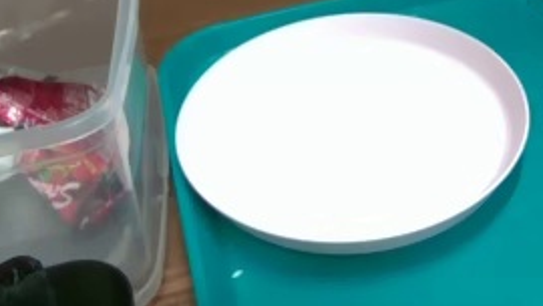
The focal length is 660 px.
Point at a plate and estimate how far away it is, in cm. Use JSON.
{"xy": [350, 139], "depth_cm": 35.5}
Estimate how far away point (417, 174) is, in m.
0.332
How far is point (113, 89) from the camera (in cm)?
23.8
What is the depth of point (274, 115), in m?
0.374
